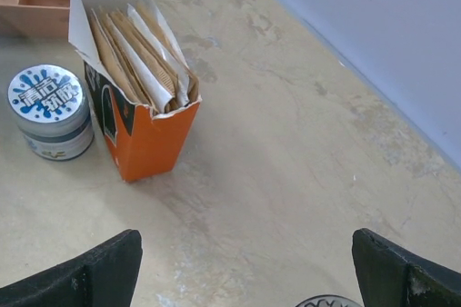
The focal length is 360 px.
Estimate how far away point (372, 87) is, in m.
0.54
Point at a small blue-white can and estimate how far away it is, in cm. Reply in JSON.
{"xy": [47, 98], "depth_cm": 30.8}
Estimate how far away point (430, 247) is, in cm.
46.7
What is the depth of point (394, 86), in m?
0.54
